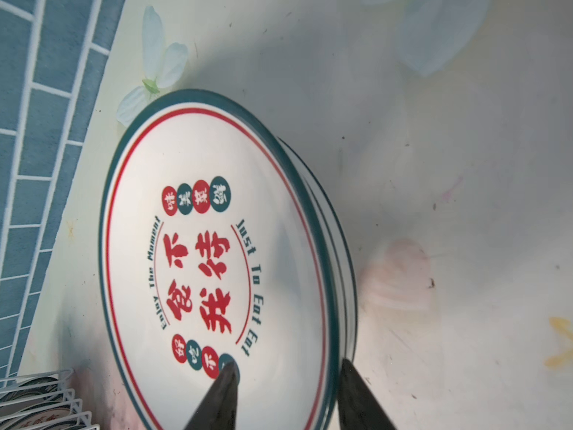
The correct sideways move for the gripper to line up with the dish rack @ (18, 408) is to the left.
The displacement taking the round white ceramic plate @ (217, 278) to the dish rack @ (18, 408), expressed in the camera's left/right, up/down and forward/back, is 28.1 cm to the left, 17.3 cm down and 15.1 cm forward.
